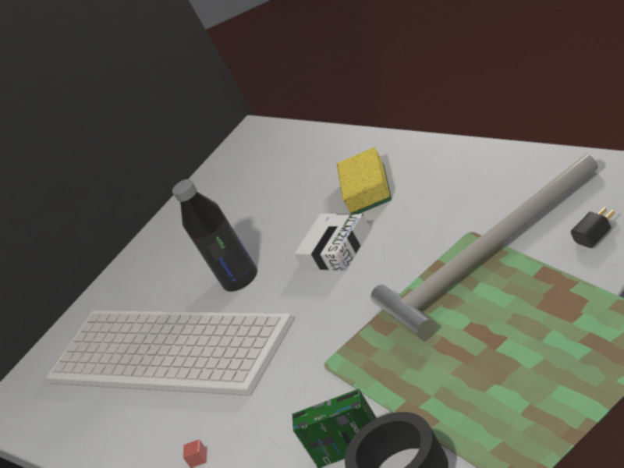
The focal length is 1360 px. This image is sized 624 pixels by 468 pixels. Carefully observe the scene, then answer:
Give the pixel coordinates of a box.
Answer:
(331, 426)

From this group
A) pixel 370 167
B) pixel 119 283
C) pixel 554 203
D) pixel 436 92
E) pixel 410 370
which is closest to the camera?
pixel 410 370

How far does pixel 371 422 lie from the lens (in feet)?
4.906

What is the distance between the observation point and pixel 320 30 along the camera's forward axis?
147.49 inches

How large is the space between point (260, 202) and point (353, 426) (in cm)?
58.6

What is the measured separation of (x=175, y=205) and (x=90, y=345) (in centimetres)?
31.4

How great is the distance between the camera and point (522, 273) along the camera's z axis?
1644 millimetres

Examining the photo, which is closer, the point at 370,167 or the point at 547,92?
the point at 370,167

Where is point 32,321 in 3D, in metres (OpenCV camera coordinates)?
(-0.409, 0.128, 1.988)

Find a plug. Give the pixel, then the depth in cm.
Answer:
(592, 228), 161.8 cm

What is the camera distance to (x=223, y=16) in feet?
13.288

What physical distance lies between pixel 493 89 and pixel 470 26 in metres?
0.321

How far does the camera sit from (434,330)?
64.08 inches

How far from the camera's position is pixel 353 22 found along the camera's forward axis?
3697 millimetres

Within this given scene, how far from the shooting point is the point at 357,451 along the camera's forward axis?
58.04 inches

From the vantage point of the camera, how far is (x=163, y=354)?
1.811 m

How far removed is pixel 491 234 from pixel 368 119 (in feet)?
5.346

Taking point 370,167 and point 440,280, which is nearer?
point 440,280

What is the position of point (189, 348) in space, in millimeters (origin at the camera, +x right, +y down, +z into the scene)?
(-163, 151, 1797)
